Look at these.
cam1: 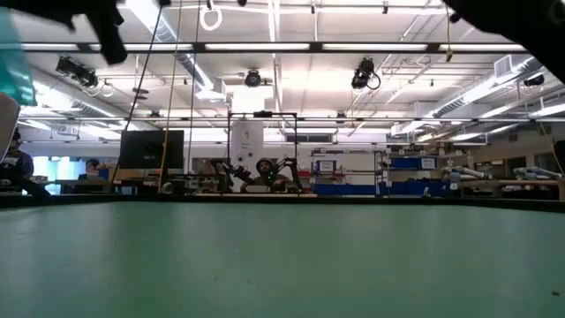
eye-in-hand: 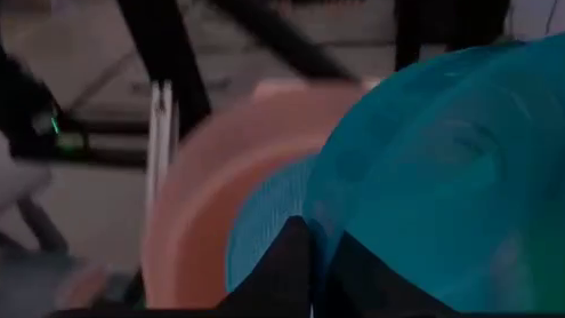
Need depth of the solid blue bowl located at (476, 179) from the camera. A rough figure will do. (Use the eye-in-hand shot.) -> 13 cm
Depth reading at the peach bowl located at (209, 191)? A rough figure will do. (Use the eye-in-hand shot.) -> 20 cm
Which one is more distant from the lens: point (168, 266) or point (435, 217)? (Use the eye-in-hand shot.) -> point (168, 266)
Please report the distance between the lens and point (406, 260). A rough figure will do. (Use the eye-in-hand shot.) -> 13 cm
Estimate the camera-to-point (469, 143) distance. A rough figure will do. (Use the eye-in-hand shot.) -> 13 cm
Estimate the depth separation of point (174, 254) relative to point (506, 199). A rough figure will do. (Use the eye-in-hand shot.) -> 5 cm
